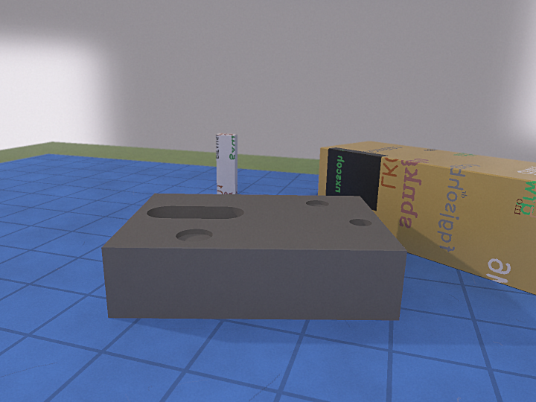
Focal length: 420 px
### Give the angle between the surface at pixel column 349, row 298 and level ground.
~90°

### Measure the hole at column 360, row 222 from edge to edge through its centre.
~15mm

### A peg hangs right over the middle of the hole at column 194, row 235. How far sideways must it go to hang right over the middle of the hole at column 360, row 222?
~108mm

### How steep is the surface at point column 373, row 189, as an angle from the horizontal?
~90°

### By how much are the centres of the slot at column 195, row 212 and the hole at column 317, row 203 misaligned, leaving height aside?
~91mm

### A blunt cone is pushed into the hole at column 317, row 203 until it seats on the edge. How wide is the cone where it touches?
~17mm

